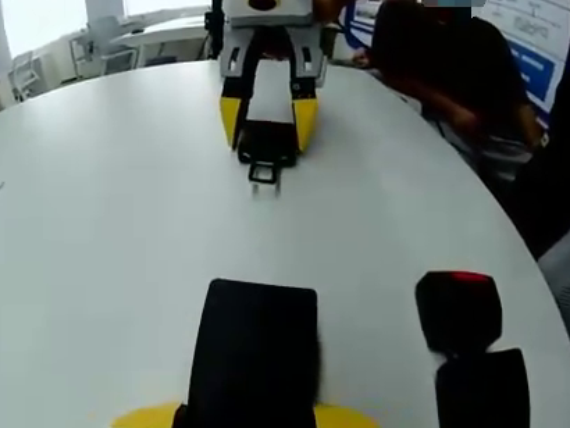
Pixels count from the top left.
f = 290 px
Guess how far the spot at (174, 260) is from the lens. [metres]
Maybe 0.168 m.
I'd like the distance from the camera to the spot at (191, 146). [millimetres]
Roughly 271 mm.
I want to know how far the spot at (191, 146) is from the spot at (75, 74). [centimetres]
I get 467.3 cm.
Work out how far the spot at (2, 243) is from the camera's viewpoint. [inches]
It's about 6.3 in away.
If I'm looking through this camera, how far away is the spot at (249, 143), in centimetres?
24.5 cm, roughly.
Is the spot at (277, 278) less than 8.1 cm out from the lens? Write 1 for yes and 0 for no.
0
